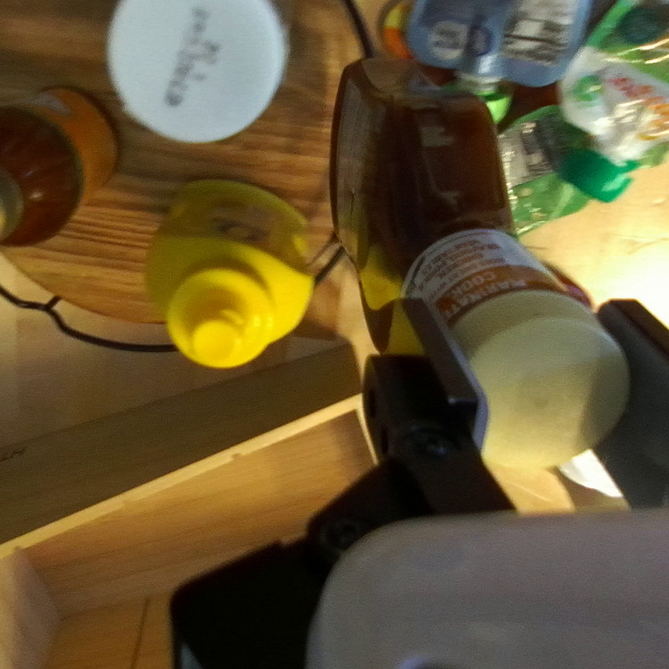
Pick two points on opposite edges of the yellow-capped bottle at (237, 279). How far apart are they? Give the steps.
Actual size ~ 6.9 cm
Edges: (155, 238), (304, 313)
Size in pixels = sqrt((304 - 155)**2 + (313 - 238)**2) = 167 px
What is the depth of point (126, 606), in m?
0.523
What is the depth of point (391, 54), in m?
0.386
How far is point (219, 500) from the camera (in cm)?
49.2
